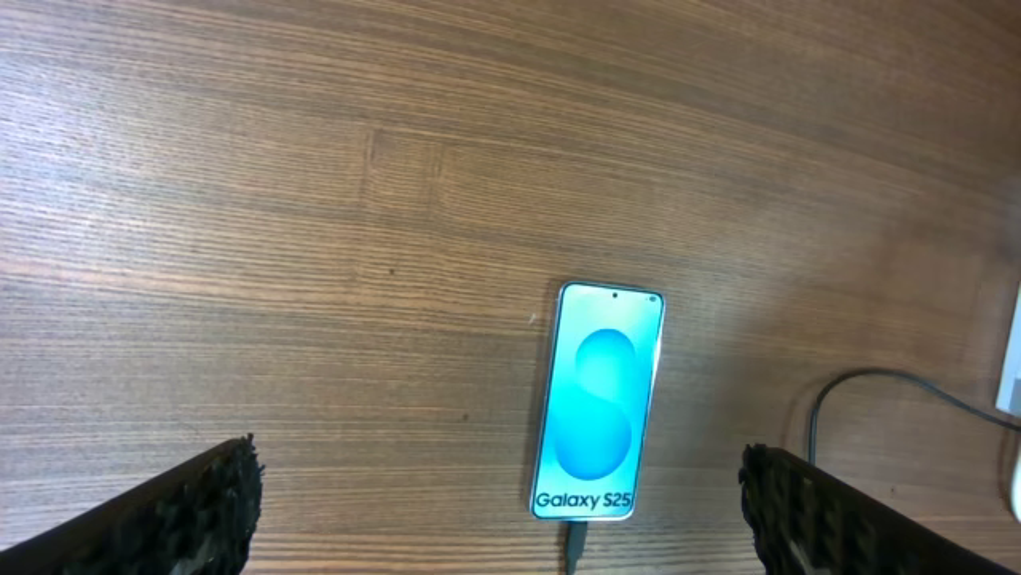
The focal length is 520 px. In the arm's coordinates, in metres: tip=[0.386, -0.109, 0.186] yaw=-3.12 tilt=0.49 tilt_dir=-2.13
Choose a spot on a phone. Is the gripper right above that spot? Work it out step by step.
Phone: pixel (608, 328)
Going straight down, the gripper lands at: (407, 330)
Gap right in the picture ≈ 0.119 m
Gap up in the picture ≈ -0.001 m
Picture right, in the arm's axes = (cos(yaw), sin(yaw)) = (cos(-3.12), sin(-3.12)) = (-1.000, -0.022)
Picture up, in the arm's axes = (-sin(yaw), cos(yaw)) = (0.022, -1.000)
Move = gap right × picture right + gap up × picture up = 0.119 × (-1.000, -0.022) + (-0.001) × (0.022, -1.000) = (-0.119, -0.002) m
Target = tip + move = (0.386, -0.109) + (-0.119, -0.002) = (0.267, -0.111) m
Length of the move = √((-0.119)² + (-0.002)²) = 0.119 m
Lined up (within 0.02 m)? 0.119 ≥ 0.02, so no
